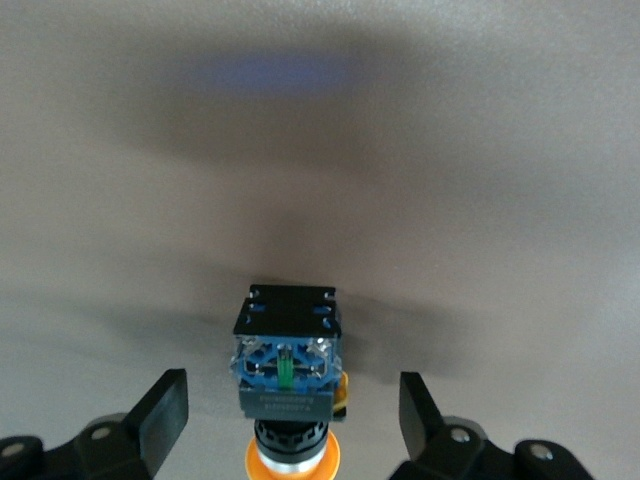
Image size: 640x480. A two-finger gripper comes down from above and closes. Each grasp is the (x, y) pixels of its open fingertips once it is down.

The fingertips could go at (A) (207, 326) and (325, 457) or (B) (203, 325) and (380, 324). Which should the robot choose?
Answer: B

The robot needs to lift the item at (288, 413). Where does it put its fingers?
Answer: [[212, 337], [379, 356]]

